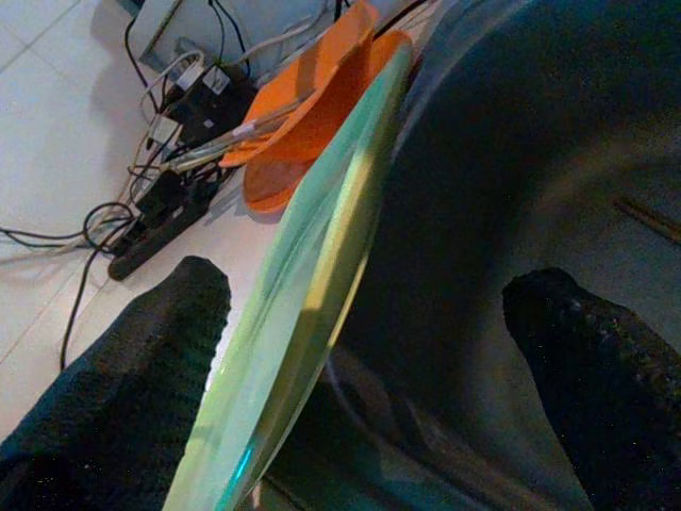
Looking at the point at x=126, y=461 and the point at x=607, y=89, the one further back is the point at x=607, y=89.
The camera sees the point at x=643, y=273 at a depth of 31.5 centimetres.
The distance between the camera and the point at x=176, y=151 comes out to 72.2 centimetres.
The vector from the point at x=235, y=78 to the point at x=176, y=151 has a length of 16.0 centimetres.
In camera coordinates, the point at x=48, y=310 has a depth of 75.5 centimetres.
